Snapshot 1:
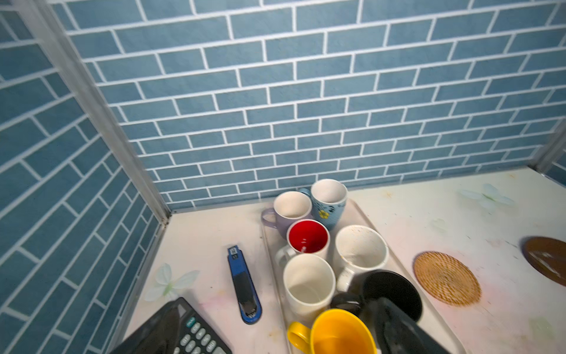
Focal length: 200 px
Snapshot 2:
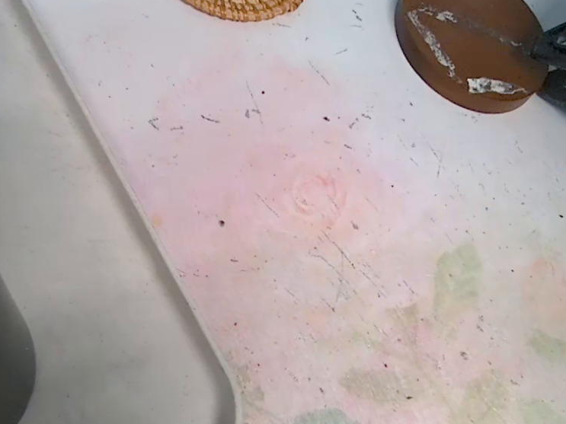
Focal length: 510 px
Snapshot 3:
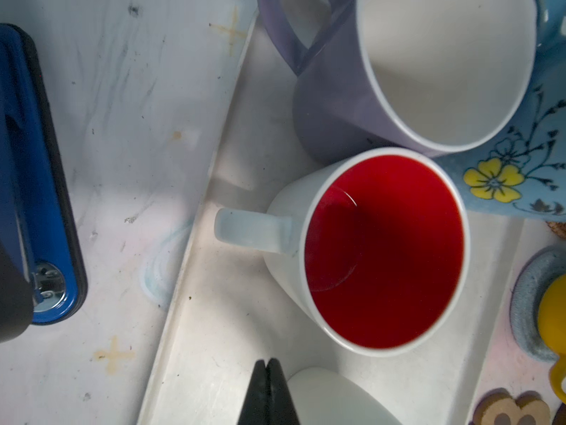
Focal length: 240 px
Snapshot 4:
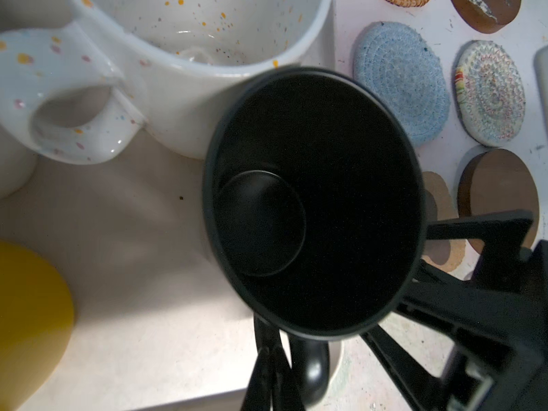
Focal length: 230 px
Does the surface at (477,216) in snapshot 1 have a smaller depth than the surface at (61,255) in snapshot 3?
Nope
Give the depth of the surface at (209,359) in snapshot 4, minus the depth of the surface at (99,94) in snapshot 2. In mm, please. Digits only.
-137
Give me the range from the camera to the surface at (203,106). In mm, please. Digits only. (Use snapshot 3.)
163
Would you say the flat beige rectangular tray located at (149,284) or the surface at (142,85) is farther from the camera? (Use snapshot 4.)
flat beige rectangular tray located at (149,284)
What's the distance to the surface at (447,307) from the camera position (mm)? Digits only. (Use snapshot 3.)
115
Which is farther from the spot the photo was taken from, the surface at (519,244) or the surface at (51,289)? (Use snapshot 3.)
surface at (519,244)
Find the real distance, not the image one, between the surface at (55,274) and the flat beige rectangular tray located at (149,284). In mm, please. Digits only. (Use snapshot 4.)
45
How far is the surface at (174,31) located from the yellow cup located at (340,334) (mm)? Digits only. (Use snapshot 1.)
577
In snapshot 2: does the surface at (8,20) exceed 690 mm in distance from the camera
Nope
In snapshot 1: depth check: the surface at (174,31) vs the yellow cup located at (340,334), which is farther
surface at (174,31)
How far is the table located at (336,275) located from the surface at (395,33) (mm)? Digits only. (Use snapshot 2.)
176
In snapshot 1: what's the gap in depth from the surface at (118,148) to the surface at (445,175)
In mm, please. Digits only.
165
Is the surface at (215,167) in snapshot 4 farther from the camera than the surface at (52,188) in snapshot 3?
Nope
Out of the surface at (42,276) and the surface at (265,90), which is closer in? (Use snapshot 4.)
surface at (265,90)
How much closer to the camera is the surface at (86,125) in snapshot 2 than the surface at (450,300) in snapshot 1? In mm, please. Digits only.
103
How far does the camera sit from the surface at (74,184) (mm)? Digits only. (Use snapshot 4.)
134
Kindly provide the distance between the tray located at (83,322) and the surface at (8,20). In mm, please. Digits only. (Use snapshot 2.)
161
